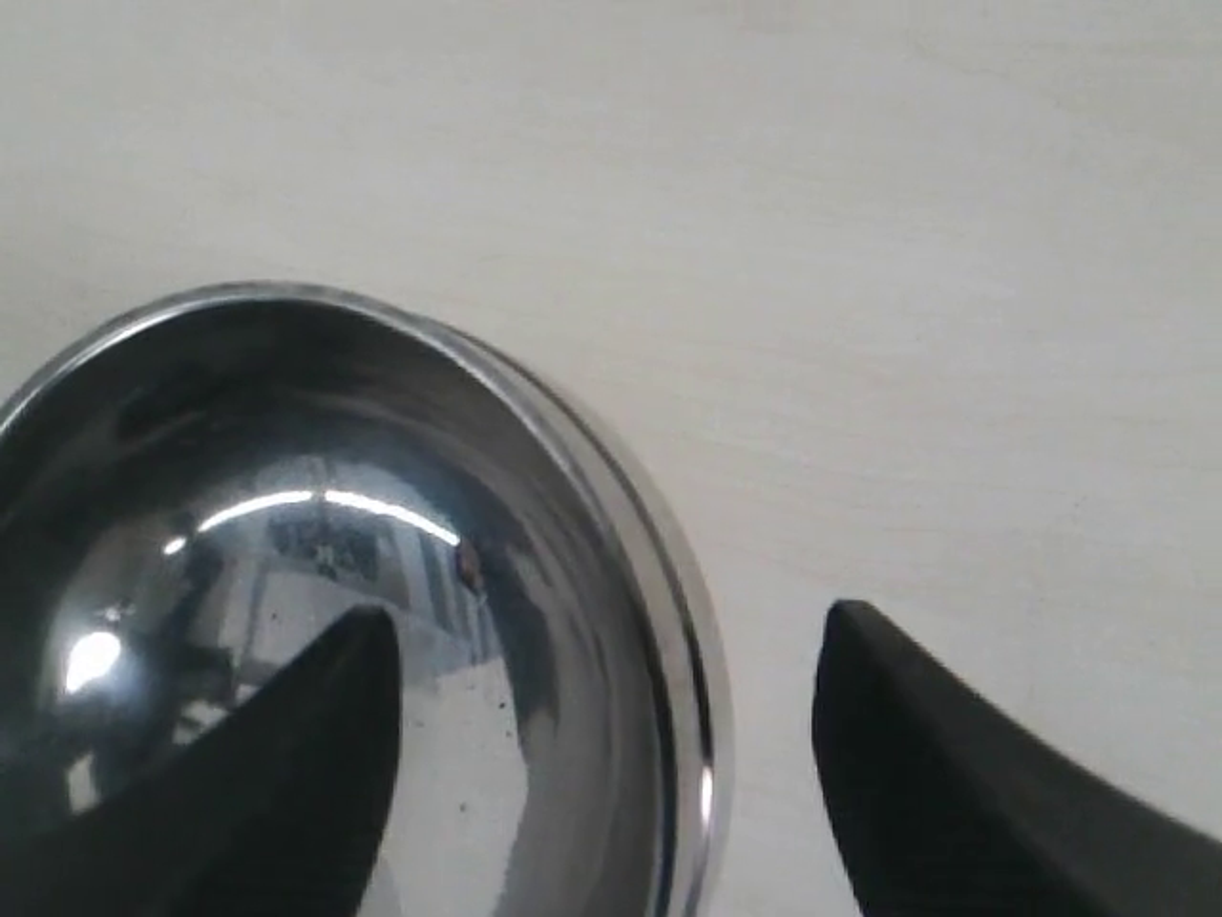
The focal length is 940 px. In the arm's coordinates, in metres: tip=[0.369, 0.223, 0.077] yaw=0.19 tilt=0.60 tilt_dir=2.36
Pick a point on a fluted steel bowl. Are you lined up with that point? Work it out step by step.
Fluted steel bowl: at (358, 640)
Spot straight below the gripper: (739, 624)
Offset right in the picture ≈ -0.020 m
Offset up in the picture ≈ 0.006 m
Picture right, in the arm's axes = (cos(yaw), sin(yaw)) = (cos(0.19), sin(0.19)) = (0.982, 0.189)
Picture up, in the arm's axes = (-sin(yaw), cos(yaw)) = (-0.189, 0.982)
Move = offset right · picture right + offset up · picture up = -0.020 · (0.982, 0.189) + 0.006 · (-0.189, 0.982) = (-0.021, 0.002) m
Goal = tip + move = (0.369, 0.223) + (-0.021, 0.002) = (0.348, 0.225) m
Length of the move = √((-0.021)² + 0.002²) = 0.021 m
Lined up (within 0.02 m)? 0.021 ≥ 0.02, so no
